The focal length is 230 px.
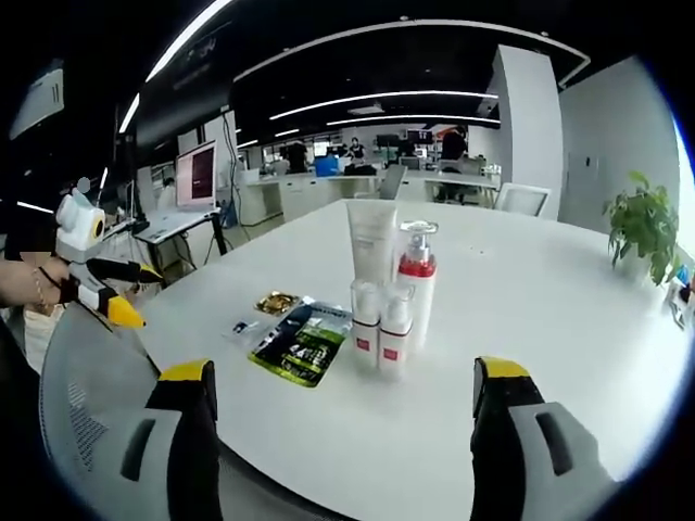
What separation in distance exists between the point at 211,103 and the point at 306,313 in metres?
0.643

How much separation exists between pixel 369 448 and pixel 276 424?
0.102 meters

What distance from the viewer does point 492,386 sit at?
0.226ft

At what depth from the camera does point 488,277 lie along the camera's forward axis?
0.420 m

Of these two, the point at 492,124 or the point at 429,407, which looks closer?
the point at 429,407

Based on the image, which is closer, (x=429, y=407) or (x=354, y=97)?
(x=429, y=407)

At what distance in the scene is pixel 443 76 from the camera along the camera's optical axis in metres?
3.034

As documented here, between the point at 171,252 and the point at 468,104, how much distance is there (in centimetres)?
705.6

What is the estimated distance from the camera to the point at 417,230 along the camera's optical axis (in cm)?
21.8

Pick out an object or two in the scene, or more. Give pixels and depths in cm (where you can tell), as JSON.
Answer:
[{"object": "green potted plant", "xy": [642, 227]}, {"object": "white oval table", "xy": [521, 326], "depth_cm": 27.8}, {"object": "small gold packet", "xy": [278, 302], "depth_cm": 41.3}, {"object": "small clear packet", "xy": [242, 326]}, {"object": "red collar", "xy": [417, 265], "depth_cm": 22.5}, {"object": "tall white tube", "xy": [373, 241], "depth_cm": 24.5}]

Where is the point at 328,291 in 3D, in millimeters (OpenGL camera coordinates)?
(-30, -57, -437)

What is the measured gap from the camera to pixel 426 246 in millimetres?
222

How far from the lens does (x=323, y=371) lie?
0.861ft

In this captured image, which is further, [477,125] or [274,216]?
[477,125]

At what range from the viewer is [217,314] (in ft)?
1.267

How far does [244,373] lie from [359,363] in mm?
155

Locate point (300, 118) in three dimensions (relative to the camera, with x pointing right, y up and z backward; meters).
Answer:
(-1.103, 3.586, -4.905)

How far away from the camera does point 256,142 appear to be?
15.999 feet
